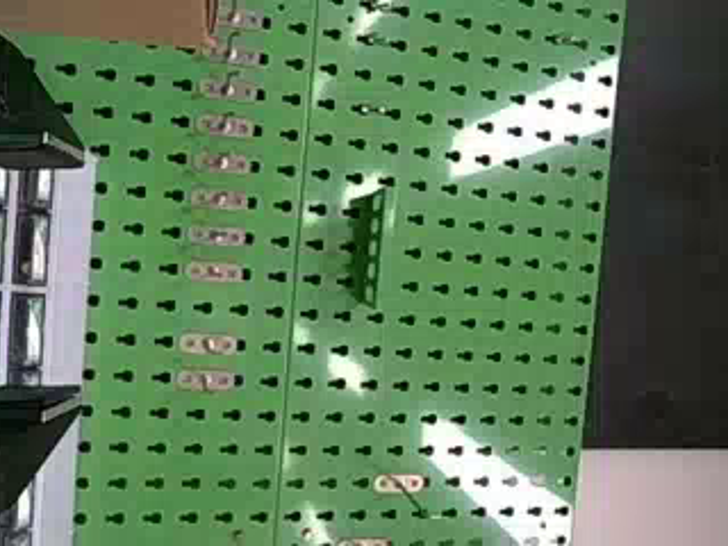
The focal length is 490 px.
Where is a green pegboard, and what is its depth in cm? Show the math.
Position in the image: (433, 103)
Edges: (92, 273), (597, 273)
Size in pixels = 597 - 92 = 505 px
Physical size ≈ 85.1 cm
Distance from the camera = focal length * physical size / size in pixels = 490 * 85.1 / 505 = 82.6 cm
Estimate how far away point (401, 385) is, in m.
0.84
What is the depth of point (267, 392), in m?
0.78
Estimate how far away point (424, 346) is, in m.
0.82
